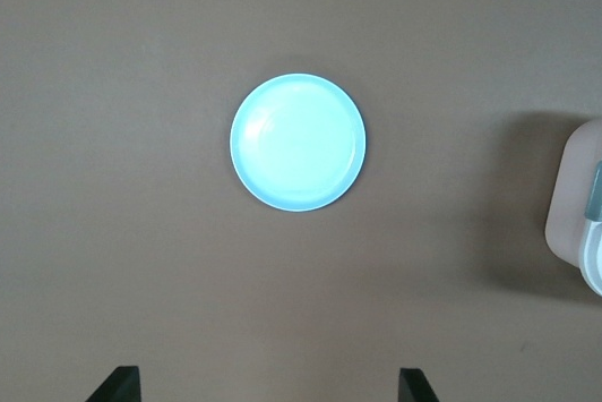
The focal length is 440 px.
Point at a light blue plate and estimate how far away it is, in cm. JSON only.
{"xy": [297, 134], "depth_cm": 60.6}
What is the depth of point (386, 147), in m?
0.61
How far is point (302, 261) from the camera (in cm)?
64.4
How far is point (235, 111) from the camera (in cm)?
61.3
